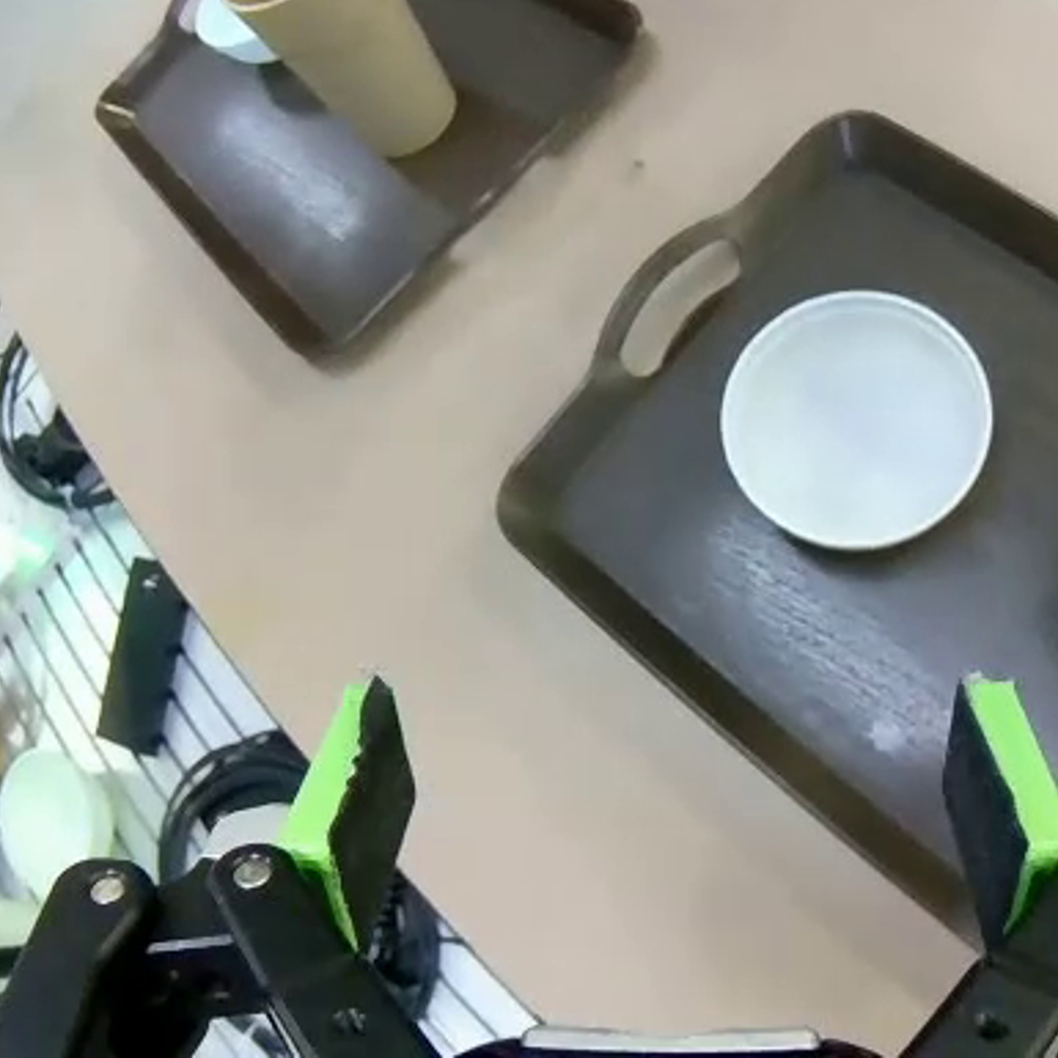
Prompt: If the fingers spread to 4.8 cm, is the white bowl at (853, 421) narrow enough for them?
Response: no

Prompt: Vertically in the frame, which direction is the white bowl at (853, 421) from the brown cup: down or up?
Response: down

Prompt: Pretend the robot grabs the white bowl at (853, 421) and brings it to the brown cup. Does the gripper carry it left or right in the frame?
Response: left

